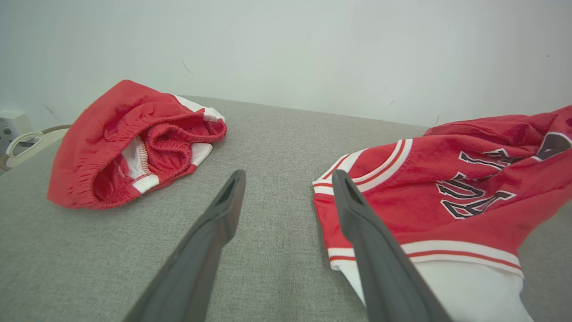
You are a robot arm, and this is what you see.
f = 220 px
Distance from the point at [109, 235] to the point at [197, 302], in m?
approx. 0.152 meters

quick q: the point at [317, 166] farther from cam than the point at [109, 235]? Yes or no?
yes

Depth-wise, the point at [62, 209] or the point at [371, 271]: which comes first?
the point at [371, 271]

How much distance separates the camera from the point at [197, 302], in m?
approx. 0.060 meters

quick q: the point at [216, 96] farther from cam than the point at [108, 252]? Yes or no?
yes

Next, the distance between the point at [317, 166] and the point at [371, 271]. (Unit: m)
approx. 0.188 meters

